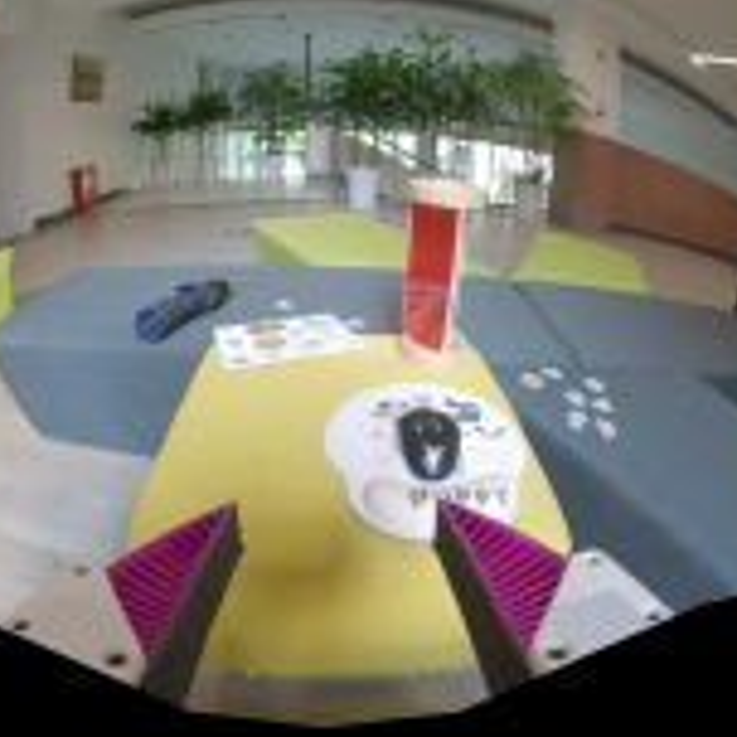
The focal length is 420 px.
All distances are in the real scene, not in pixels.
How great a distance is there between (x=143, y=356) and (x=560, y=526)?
0.72 metres

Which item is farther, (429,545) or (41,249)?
(41,249)

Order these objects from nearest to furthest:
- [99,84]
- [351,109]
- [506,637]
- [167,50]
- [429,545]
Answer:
[506,637] → [429,545] → [351,109] → [99,84] → [167,50]

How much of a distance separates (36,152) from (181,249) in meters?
2.93

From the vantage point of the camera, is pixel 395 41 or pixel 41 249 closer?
pixel 41 249

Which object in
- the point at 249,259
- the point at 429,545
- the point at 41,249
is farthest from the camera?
the point at 41,249

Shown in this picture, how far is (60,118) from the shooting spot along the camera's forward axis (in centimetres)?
338.4

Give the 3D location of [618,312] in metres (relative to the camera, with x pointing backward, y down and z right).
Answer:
(-1.003, -0.139, 0.685)

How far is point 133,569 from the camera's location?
96mm

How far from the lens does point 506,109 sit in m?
3.81

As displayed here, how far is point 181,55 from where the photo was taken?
549.3cm

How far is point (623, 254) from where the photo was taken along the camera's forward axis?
1.64 metres

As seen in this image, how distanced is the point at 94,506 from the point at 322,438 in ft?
2.31

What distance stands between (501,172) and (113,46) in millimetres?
5816

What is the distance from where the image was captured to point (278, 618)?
296 millimetres

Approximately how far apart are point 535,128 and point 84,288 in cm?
468.7

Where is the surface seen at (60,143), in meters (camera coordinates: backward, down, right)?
(-3.541, -2.705, -3.663)

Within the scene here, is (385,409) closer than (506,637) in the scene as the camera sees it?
No

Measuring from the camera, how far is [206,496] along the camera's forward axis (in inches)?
14.76

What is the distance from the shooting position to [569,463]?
0.55 metres

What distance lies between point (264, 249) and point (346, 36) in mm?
6071

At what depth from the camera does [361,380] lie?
568 mm

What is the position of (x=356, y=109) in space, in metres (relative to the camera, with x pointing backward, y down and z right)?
(-3.499, -2.455, -0.062)
